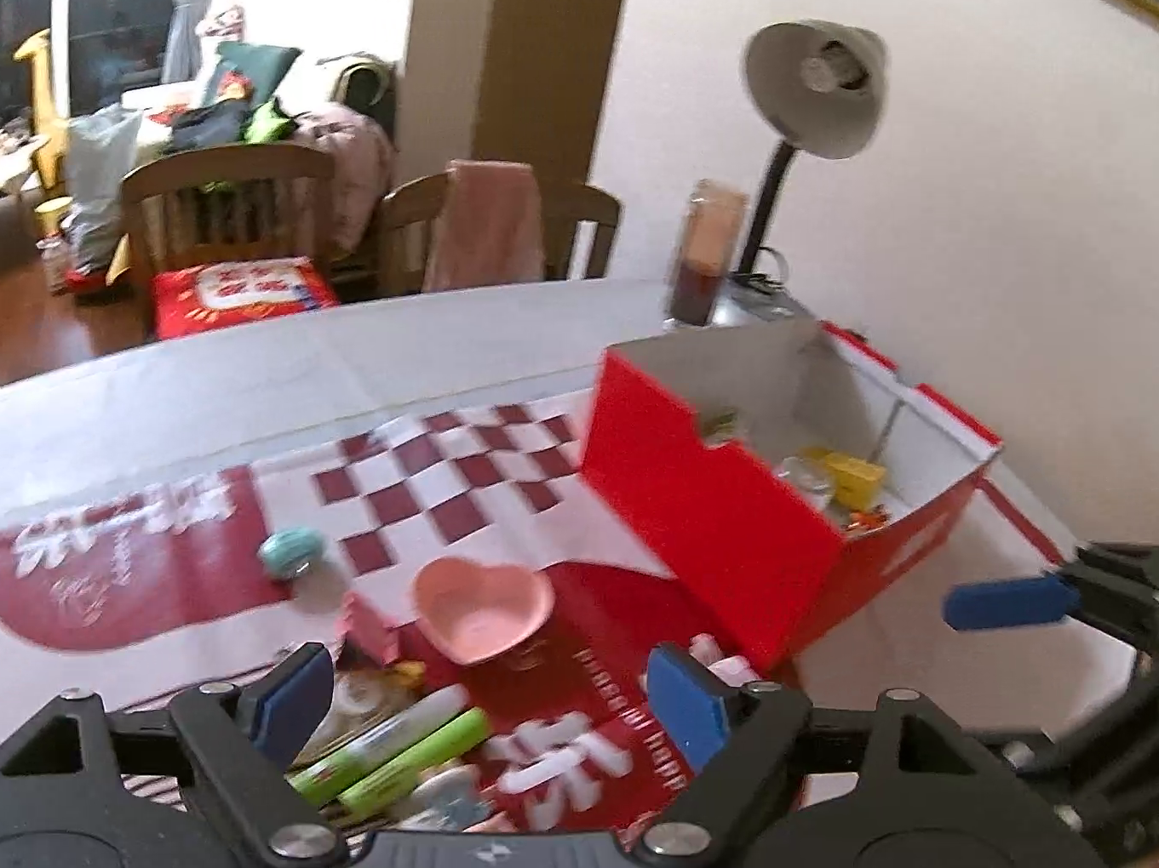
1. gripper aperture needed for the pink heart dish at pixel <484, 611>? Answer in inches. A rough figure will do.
Approx. 3 in
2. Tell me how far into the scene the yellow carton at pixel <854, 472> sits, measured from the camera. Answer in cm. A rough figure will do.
Approx. 44 cm
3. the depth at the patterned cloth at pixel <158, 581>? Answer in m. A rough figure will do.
Approx. 0.35 m
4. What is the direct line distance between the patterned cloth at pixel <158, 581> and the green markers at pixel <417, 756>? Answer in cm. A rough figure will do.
Approx. 19 cm
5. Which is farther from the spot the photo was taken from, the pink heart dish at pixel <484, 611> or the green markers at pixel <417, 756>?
The pink heart dish
